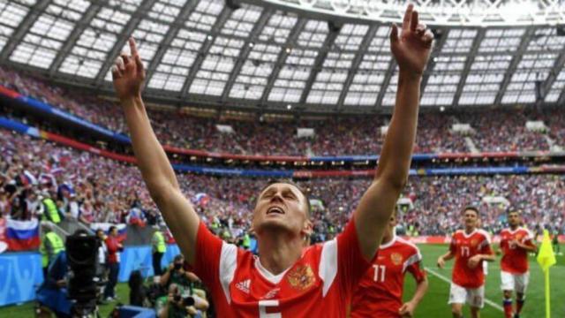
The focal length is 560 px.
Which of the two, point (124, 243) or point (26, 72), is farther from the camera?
point (26, 72)

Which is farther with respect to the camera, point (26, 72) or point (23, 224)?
point (26, 72)

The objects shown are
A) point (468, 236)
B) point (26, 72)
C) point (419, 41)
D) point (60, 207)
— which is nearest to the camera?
point (419, 41)

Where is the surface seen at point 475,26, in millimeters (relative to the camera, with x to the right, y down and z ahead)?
(15892, -10946, 46219)

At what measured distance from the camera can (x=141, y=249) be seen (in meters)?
18.8

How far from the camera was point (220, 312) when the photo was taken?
8.78 ft

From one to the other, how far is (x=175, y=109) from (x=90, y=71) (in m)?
13.7

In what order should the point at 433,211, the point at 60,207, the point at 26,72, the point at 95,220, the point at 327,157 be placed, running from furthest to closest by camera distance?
the point at 327,157 → the point at 433,211 → the point at 26,72 → the point at 95,220 → the point at 60,207

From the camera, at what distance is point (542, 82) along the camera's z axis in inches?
2381

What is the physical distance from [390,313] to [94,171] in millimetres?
34131

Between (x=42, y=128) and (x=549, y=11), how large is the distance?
4116 cm

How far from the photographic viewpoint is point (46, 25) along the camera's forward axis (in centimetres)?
3897

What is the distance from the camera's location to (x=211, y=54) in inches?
1908

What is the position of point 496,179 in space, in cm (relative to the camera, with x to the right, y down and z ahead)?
(2352, 228, 6162)

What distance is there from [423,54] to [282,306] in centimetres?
124

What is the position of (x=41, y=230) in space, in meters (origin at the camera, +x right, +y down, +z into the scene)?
(-5.66, 1.69, 13.19)

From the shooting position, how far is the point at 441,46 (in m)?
52.7

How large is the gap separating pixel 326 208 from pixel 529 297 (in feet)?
139

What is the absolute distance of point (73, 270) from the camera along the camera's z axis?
645cm

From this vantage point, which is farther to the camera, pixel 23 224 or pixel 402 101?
pixel 23 224

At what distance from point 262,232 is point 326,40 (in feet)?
160

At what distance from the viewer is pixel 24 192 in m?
16.1

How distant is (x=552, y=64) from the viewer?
57594 millimetres
